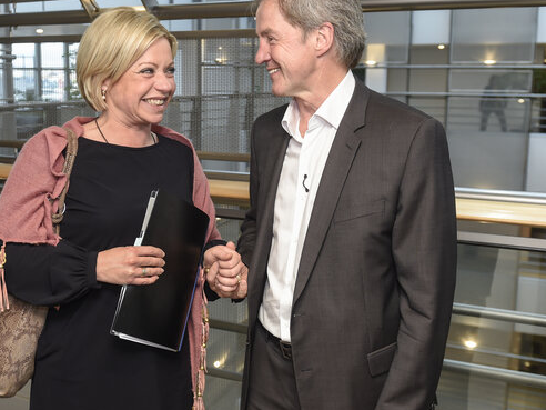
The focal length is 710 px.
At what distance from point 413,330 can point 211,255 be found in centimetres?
56

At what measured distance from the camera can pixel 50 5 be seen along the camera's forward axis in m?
3.46

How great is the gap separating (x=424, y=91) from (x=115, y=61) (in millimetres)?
11136

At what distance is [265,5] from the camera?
5.30ft

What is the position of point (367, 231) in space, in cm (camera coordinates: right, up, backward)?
(20, -6, -151)

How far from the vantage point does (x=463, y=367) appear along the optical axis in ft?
8.17

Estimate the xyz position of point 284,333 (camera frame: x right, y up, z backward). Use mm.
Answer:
(27, -302, -1650)

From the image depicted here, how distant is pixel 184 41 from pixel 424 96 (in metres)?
9.82

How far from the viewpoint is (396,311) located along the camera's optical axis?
1584 mm

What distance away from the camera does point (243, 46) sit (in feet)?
9.53

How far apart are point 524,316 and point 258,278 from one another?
1119 millimetres

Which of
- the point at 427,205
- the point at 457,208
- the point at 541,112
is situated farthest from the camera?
the point at 541,112

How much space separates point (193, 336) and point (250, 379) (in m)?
0.22

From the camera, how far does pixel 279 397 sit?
1678 millimetres

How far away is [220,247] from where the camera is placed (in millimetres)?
1767

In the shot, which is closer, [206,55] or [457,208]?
[457,208]

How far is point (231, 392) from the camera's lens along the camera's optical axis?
290 cm

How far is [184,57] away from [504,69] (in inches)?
384

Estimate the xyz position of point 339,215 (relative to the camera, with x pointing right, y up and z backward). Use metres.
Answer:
(0.14, -0.02, -1.53)

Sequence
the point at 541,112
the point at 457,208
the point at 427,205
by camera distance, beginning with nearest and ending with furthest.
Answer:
the point at 427,205, the point at 457,208, the point at 541,112

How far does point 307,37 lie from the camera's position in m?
1.57

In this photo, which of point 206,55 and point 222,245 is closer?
point 222,245

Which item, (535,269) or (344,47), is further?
(535,269)
